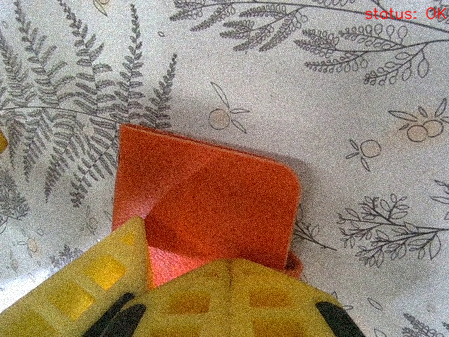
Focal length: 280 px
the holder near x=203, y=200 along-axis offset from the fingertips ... 0.6 inches
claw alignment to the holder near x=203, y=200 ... 0.4 inches to the left, 0.8 inches up
